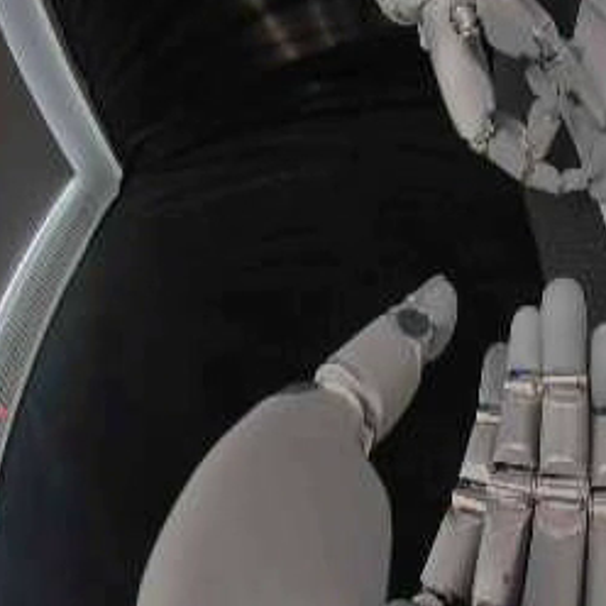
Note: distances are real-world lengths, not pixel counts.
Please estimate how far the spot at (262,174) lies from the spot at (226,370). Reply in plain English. It's about 671 mm.
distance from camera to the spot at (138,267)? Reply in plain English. Close to 1224 mm.
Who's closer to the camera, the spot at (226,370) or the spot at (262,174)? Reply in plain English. The spot at (226,370) is closest.
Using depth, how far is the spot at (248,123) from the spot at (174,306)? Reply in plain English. ~799 mm
